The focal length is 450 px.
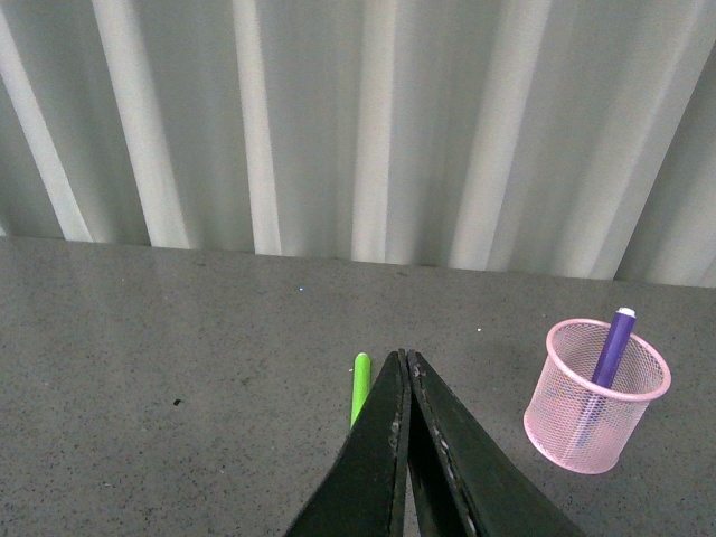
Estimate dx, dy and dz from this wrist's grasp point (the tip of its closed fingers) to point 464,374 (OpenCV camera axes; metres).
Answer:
(0.104, 0.083, 0.367)

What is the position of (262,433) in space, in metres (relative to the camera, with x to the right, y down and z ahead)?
(-0.084, 0.139, 0.391)

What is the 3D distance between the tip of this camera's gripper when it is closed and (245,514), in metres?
0.291

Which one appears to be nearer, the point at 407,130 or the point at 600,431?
the point at 600,431

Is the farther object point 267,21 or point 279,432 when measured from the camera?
point 267,21

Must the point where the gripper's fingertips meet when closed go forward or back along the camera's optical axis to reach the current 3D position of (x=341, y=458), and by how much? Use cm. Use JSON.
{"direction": "back", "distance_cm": 3.5}

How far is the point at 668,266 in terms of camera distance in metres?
0.656

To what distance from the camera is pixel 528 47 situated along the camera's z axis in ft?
1.587

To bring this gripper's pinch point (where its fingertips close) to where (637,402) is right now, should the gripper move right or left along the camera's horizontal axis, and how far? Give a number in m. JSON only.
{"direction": "right", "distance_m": 0.193}

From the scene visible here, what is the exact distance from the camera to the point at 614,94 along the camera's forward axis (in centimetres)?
53.2

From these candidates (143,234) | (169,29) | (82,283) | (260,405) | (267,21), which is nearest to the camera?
(260,405)

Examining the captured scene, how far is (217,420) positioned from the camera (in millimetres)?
402

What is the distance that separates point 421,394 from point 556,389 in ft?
1.054

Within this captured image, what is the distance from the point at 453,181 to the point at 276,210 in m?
0.249

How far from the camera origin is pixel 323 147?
609mm

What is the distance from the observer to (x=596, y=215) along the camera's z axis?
1.975 ft

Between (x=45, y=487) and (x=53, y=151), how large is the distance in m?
0.436

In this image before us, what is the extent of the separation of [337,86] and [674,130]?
0.418 m

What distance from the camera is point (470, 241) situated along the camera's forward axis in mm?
634

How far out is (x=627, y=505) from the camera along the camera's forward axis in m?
0.349

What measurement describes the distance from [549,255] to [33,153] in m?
0.753

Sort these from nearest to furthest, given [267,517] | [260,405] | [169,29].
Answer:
[267,517]
[260,405]
[169,29]

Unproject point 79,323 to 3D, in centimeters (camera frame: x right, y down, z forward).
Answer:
(-32.1, 5.6, 51.1)

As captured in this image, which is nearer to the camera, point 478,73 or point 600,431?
point 600,431

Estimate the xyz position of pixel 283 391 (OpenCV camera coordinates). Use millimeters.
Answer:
(-72, 113, 436)

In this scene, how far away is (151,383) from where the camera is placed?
1.433 ft

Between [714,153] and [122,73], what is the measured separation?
0.740 meters
